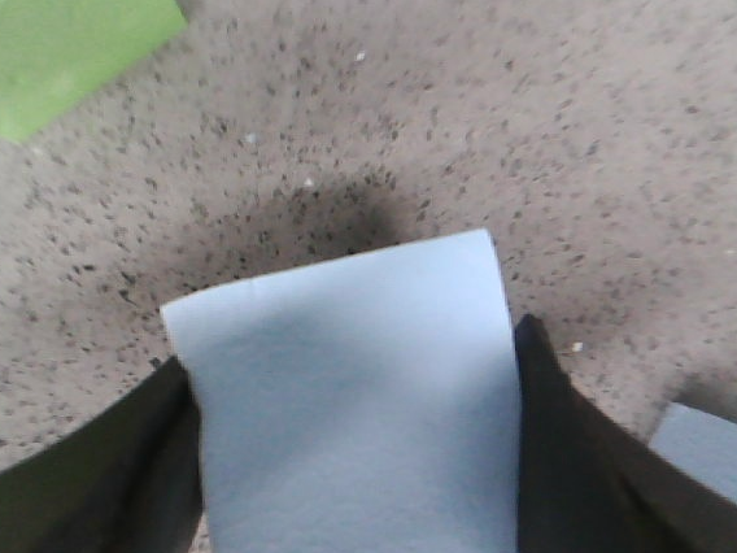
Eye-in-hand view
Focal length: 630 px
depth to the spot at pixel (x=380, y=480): 107mm.
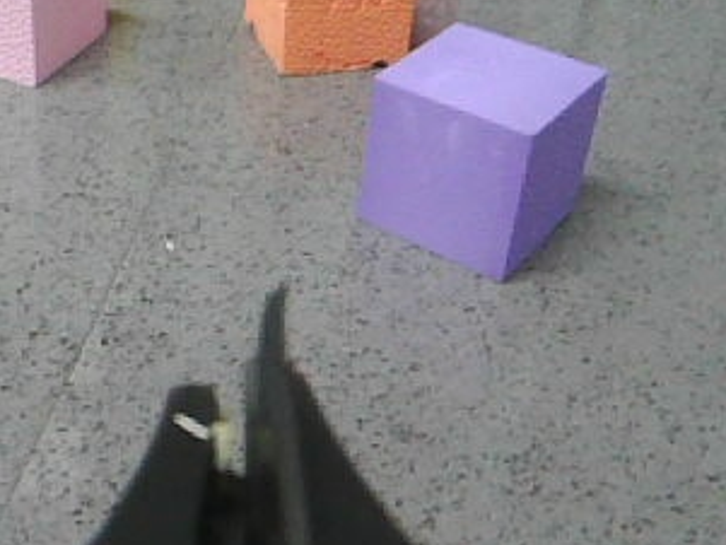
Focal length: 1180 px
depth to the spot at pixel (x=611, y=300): 420mm.
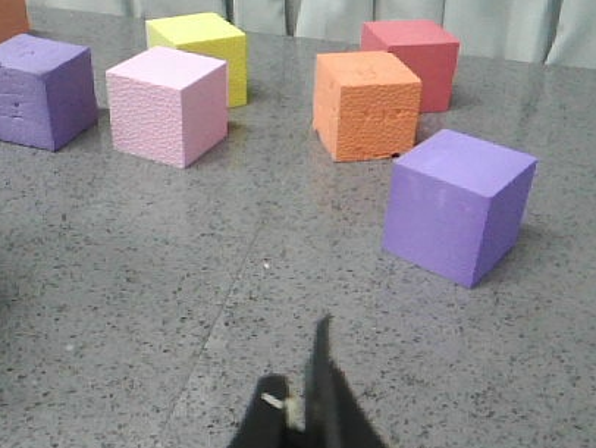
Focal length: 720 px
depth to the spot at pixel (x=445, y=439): 315mm.
